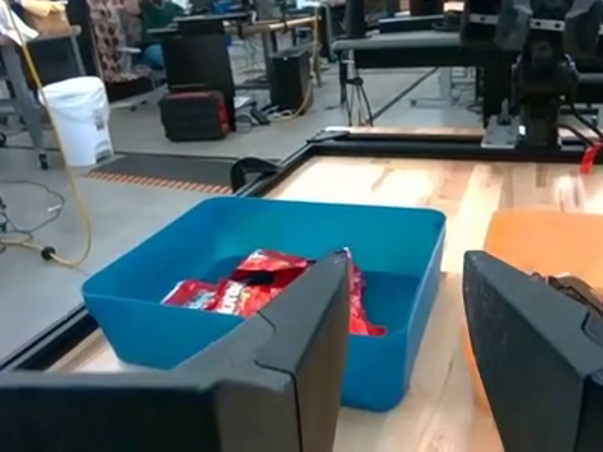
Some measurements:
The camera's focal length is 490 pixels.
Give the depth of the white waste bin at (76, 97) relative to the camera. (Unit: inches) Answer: The white waste bin at (76, 97) sits about 148.7 in away.
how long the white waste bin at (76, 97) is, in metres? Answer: Around 0.684 m, longest side.
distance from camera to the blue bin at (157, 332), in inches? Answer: Its depth is about 13.8 in.
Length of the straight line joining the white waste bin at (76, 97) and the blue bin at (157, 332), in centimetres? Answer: Roughly 407.4 cm.
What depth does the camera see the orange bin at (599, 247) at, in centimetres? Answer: Maybe 42.0 cm.
